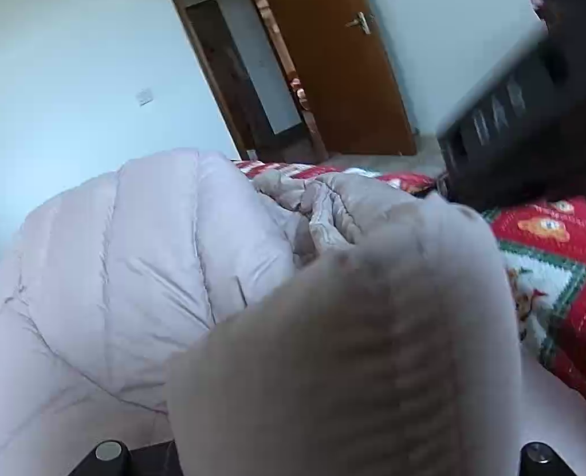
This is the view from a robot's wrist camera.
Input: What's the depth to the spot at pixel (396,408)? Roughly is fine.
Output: 5 centimetres
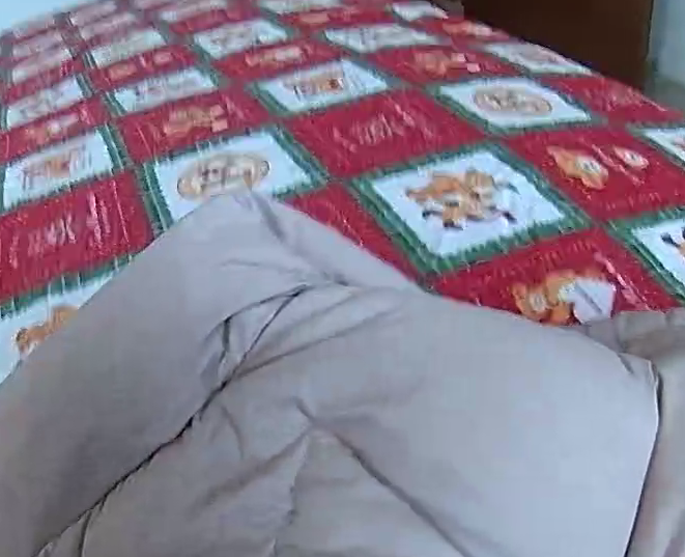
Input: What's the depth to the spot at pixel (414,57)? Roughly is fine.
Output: 49 centimetres
